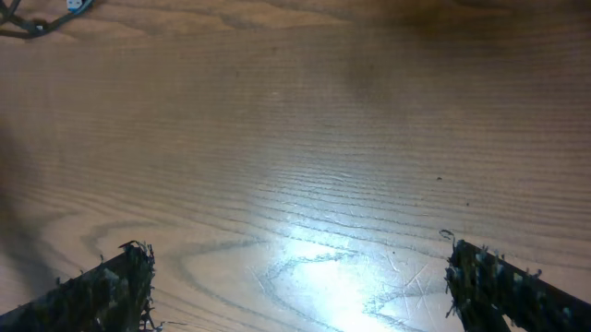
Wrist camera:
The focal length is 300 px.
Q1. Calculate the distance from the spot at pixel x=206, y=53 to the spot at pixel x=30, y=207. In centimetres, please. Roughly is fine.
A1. 29 cm

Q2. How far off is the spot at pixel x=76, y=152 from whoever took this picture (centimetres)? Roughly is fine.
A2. 32 cm

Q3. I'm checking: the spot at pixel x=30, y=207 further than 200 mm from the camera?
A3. yes

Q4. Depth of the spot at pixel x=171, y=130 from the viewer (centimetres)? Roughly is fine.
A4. 28 cm

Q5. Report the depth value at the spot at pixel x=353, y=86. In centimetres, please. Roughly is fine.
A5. 23 cm

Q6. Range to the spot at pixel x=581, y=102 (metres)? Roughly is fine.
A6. 0.19 m

